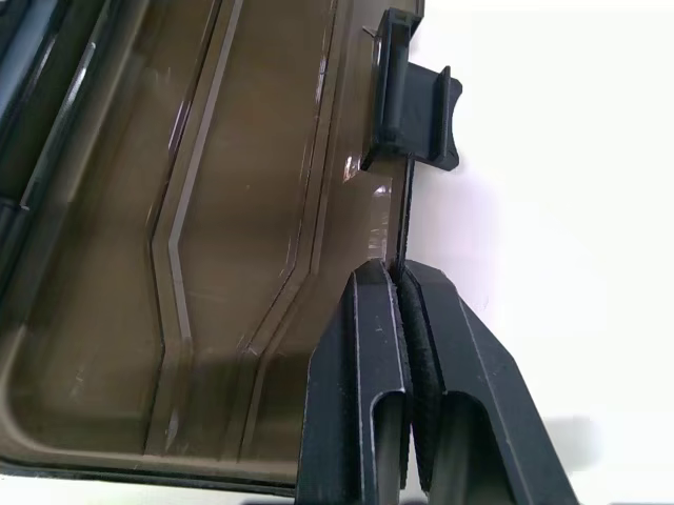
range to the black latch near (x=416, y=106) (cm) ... 11.1
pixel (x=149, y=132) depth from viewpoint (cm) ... 12.0
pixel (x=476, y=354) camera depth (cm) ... 6.4
